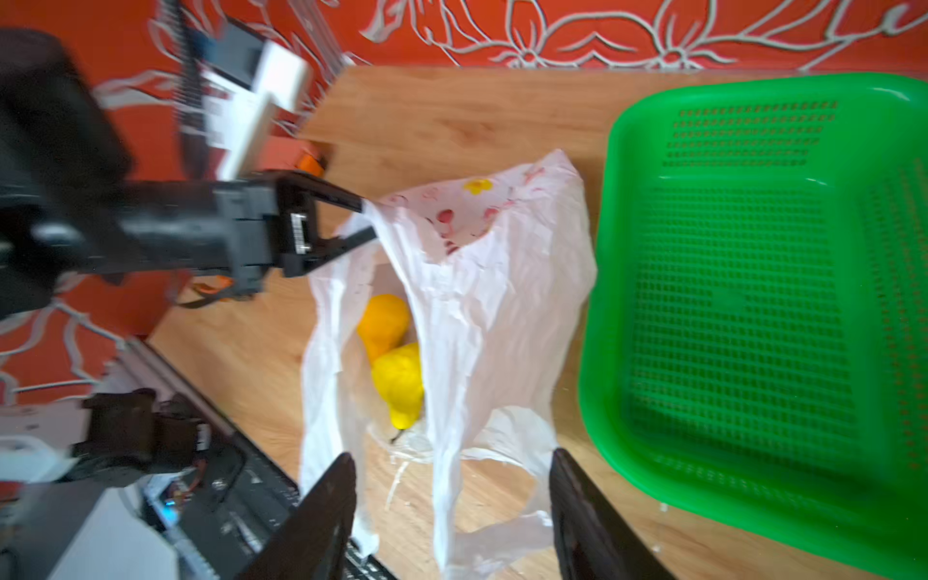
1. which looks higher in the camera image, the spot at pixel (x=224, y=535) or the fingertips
the fingertips
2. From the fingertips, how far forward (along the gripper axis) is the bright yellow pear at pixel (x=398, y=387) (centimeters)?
19.9
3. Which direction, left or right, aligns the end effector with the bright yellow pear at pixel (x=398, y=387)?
left
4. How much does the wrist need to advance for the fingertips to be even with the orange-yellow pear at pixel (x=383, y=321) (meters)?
0.274
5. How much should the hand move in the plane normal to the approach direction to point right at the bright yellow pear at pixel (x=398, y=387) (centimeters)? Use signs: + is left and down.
[6.1, 15.9]
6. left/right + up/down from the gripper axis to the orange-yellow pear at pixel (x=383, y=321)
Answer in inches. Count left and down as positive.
[3.5, 5.1]
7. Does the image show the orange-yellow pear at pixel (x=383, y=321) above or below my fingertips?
above
